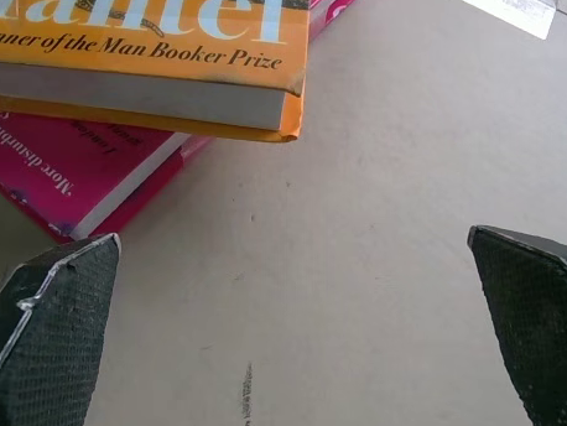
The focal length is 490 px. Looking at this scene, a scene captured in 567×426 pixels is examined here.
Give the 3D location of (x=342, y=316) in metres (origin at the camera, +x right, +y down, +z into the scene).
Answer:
(0.023, 0.040, 0.193)

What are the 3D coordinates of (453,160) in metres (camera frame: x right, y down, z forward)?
(0.082, -0.026, 0.240)

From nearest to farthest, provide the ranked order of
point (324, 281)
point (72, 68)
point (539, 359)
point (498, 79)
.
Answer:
1. point (539, 359)
2. point (72, 68)
3. point (324, 281)
4. point (498, 79)

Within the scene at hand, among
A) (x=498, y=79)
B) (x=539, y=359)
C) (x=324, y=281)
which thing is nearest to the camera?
(x=539, y=359)

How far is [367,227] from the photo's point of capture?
0.707 ft

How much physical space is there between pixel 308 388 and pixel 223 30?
0.129 meters

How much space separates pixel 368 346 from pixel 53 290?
0.140m

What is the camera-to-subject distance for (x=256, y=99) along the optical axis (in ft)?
0.515

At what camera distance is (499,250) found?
0.094 m

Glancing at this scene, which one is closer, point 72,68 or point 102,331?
point 102,331

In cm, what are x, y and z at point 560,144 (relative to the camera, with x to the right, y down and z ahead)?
(14.0, -3.5, 25.4)

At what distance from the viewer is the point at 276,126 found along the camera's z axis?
6.62 inches

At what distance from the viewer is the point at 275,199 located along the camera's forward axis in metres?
0.215

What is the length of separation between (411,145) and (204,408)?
15.2 cm

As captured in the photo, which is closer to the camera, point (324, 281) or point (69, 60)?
point (69, 60)

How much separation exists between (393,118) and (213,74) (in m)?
0.123

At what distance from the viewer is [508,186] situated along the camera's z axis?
0.237m

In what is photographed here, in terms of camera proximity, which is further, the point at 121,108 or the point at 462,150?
the point at 462,150

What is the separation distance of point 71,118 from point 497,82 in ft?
0.721

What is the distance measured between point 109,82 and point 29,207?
0.055 m

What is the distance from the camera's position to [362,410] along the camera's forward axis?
0.177 metres

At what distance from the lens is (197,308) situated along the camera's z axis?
0.187 metres

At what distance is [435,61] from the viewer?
0.890ft
